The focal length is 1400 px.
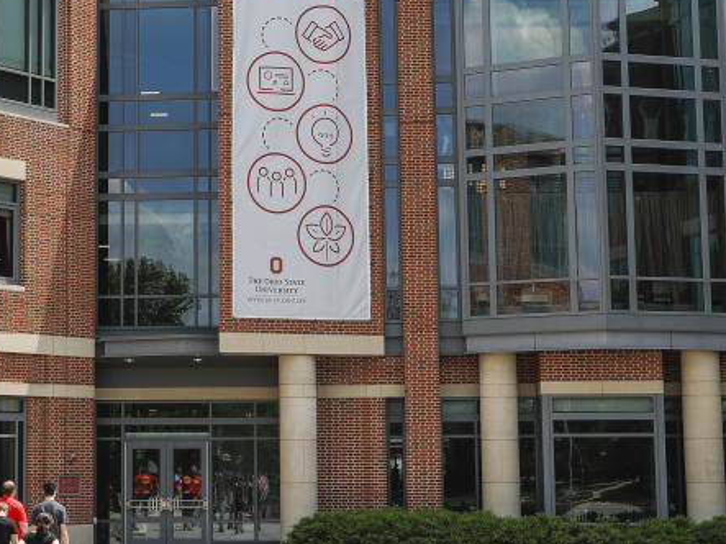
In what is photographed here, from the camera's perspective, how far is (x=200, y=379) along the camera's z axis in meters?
30.1

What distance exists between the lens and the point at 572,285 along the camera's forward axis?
90.4 ft

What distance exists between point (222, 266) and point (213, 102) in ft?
14.1

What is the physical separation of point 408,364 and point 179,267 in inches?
215

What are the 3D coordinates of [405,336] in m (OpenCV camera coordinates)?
(0.85, 1.30, 28.49)

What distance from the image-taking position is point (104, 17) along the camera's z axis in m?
30.6

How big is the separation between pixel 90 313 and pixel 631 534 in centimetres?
1165

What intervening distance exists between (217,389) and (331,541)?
16.1ft

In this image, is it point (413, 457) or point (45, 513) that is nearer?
point (45, 513)

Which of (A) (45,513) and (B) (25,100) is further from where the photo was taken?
(B) (25,100)

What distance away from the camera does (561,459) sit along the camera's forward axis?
27811 millimetres

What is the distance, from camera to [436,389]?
28499mm

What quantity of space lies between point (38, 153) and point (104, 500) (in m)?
7.44

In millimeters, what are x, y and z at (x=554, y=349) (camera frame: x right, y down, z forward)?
(3717, 1506, 27588)

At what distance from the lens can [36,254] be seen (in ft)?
91.7

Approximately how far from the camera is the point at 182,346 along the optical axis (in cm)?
2868

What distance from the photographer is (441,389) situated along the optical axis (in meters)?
28.9

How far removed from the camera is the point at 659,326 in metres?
27.6

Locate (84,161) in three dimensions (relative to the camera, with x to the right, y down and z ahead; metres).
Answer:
(-5.85, -2.32, 29.14)

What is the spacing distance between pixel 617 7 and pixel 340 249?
24.1 feet

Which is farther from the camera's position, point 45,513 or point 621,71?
point 621,71
